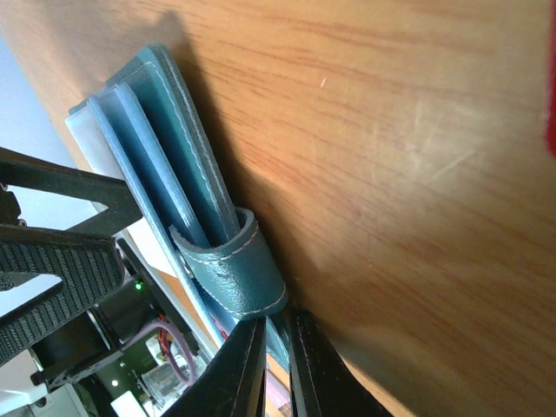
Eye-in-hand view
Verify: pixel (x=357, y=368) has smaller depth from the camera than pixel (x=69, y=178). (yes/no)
Yes.
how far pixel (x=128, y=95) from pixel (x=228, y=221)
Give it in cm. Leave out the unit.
3.4
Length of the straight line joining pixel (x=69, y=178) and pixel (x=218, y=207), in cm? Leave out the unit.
9.9
